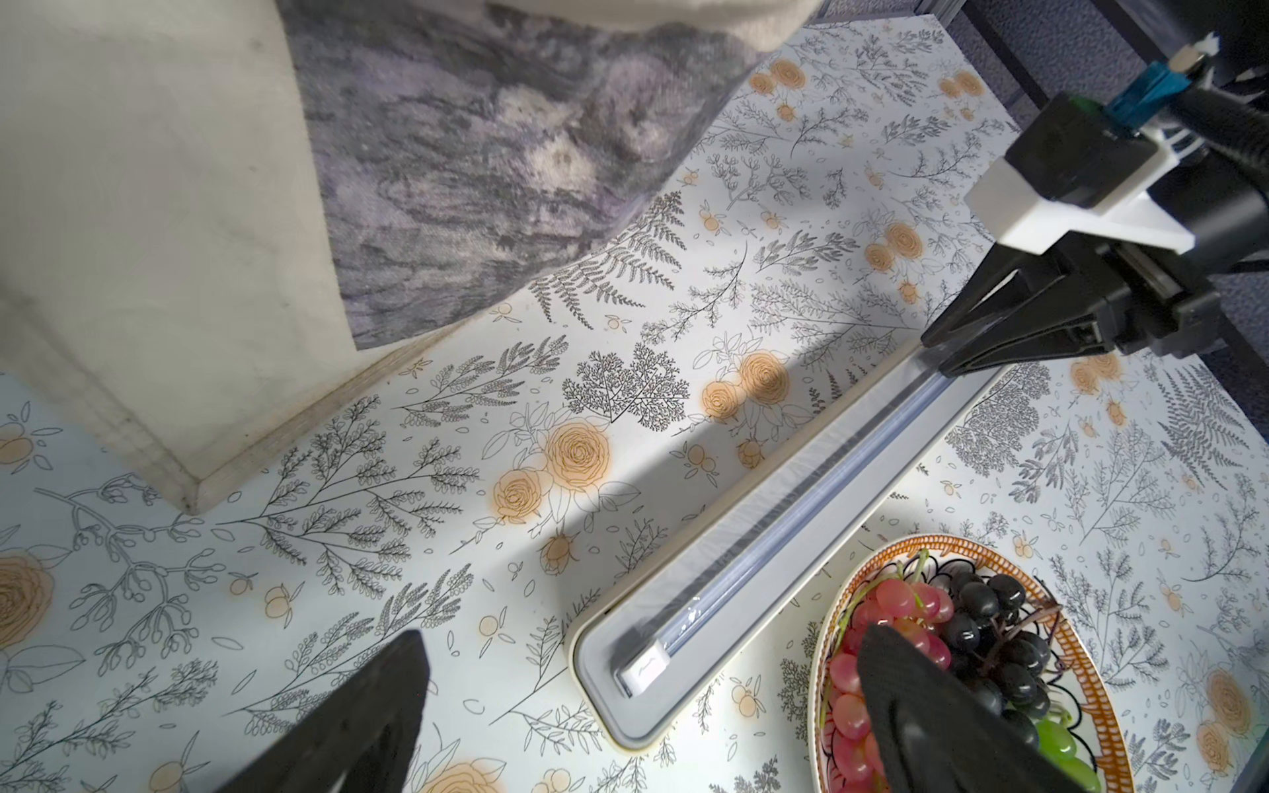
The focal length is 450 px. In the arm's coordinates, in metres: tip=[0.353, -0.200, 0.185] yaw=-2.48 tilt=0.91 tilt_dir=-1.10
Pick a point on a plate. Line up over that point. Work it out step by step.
Plate: pixel (1077, 689)
Going straight down, the gripper lands at: (583, 626)
Error right in the picture: about 0.308 m
Error up in the picture: about -0.038 m
Picture right, in the arm's axes = (cos(yaw), sin(yaw)) = (cos(-2.48), sin(-2.48)) = (-0.789, -0.614)
Picture up, in the arm's axes = (-sin(yaw), cos(yaw)) = (0.614, -0.789)
Move = error right * picture right + error up * picture up = 0.308 * (-0.789, -0.614) + (-0.038) * (0.614, -0.789) = (-0.266, -0.159) m
Target = tip + move = (0.353, -0.200) + (-0.266, -0.159) = (0.087, -0.359) m
Distance to move = sqrt((-0.266)^2 + (-0.159)^2) = 0.310 m
Lined up before the move (within 0.02 m)? 0.310 >= 0.02, so no
